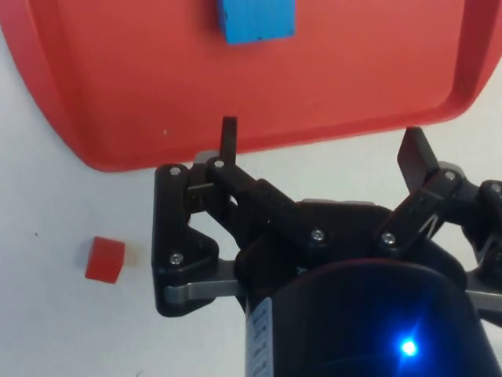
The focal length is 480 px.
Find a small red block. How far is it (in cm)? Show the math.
Position in the image: (105, 262)
Edges: (101, 280), (110, 240)
Span in the image = sqrt((110 - 101)^2 + (280 - 240)^2) = 41 px
Real span: about 3.9 cm
Distance = focal length * real span / span in the image = 480 * 3.9 / 41 = 45.7 cm
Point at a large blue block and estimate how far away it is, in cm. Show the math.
Position in the image: (248, 21)
Edges: (220, 21), (294, 21)
Span in the image = 294 - 220 = 74 px
Real span: about 5.2 cm
Distance = focal length * real span / span in the image = 480 * 5.2 / 74 = 33.7 cm
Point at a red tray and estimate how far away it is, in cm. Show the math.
Position in the image: (135, 80)
Edges: (27, 85), (483, 85)
Span in the image = 483 - 27 = 456 px
Real span: about 37.2 cm
Distance = focal length * real span / span in the image = 480 * 37.2 / 456 = 39.2 cm
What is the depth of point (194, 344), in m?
0.553
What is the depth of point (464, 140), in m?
0.472
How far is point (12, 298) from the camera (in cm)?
47.5
